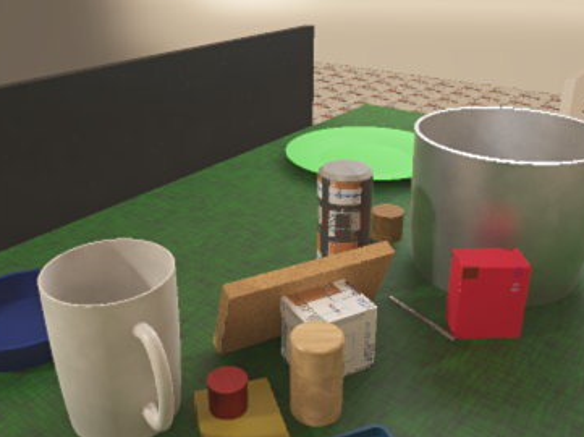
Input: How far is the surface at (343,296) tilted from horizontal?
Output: 0°.
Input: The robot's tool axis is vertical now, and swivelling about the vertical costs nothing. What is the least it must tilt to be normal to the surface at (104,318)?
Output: 90°.
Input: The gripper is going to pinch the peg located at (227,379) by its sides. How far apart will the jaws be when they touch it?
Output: 3.0 cm.
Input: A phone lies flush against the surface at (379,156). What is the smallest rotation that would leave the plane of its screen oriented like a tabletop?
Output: 0°.
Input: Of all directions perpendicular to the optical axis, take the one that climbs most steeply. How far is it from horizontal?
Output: 65°.
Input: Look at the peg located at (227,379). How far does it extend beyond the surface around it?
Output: 2.5 cm.
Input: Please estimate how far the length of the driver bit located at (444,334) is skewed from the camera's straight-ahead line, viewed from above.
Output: 35°.
